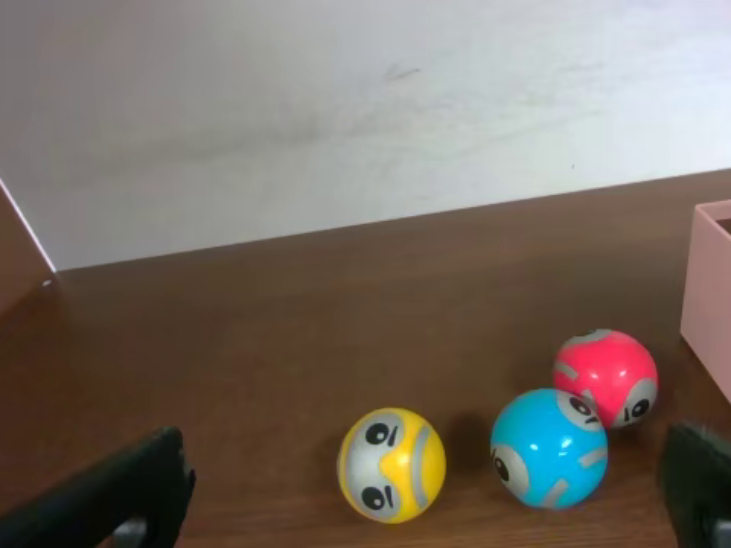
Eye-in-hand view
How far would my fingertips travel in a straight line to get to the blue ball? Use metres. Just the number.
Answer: 0.156
